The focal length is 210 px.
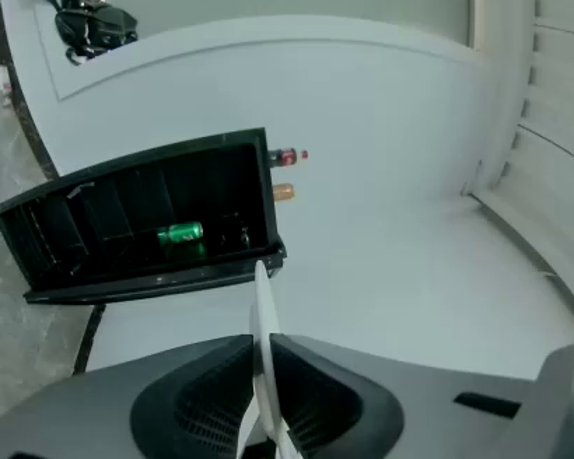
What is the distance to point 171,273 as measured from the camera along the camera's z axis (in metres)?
0.61

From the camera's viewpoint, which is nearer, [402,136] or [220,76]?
[220,76]

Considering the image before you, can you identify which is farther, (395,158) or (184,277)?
(395,158)

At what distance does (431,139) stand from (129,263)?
1628 millimetres

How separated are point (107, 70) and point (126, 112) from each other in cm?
19.7

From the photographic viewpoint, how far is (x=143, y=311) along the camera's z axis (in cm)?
89.7

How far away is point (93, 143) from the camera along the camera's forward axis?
0.67 meters

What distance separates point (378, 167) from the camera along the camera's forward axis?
108.4cm

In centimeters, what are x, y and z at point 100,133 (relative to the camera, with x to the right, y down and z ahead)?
(-79.3, -41.9, 66.1)

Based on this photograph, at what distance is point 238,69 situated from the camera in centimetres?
69.6

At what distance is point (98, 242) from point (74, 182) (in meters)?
0.44

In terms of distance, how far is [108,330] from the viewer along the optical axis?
80.0cm

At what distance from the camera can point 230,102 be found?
2.487 feet

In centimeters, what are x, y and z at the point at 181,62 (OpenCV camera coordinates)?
(-39.0, -64.8, 62.3)

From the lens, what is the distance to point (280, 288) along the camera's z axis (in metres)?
0.98

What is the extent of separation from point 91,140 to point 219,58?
0.66m

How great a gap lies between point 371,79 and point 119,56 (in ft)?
3.52

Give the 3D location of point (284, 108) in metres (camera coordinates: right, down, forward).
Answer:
(-0.001, -0.512, 0.823)

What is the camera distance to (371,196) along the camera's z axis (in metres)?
1.18

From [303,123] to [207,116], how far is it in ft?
1.34
